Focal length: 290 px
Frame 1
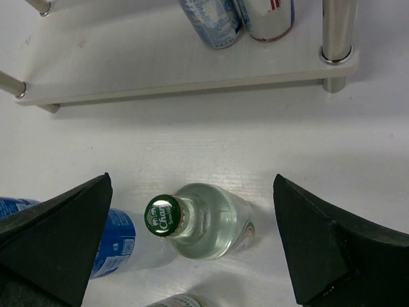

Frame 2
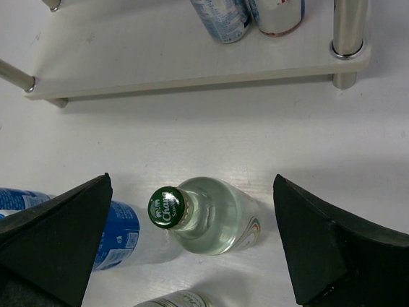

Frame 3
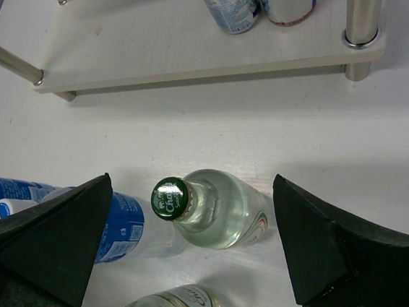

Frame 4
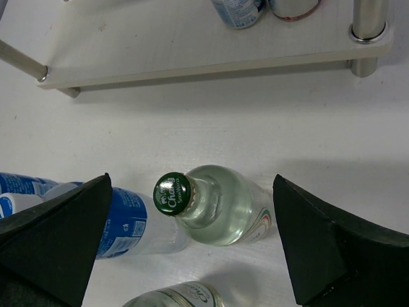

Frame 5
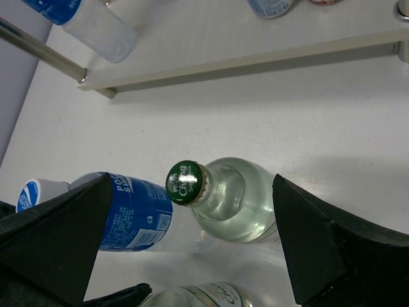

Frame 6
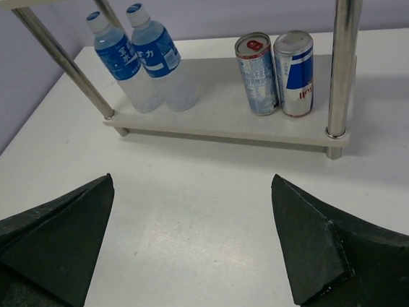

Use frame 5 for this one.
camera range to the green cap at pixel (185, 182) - 16.5 centimetres
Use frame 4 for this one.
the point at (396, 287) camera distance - 5.7 centimetres
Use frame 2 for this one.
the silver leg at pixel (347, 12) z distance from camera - 21.4 centimetres
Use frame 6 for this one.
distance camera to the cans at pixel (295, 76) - 40.1 centimetres
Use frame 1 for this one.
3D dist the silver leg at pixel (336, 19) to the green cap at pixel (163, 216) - 19.8 centimetres
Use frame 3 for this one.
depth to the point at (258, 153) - 33.6 centimetres
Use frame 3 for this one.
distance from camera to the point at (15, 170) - 52.6 centimetres
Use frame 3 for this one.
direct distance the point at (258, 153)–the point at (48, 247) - 27.2 centimetres
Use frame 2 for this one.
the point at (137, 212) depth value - 27.9 centimetres
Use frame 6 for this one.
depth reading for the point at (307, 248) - 9.7 centimetres
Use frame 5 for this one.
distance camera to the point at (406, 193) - 24.7 centimetres
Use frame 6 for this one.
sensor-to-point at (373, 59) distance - 57.0 centimetres
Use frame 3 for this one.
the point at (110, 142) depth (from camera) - 44.1 centimetres
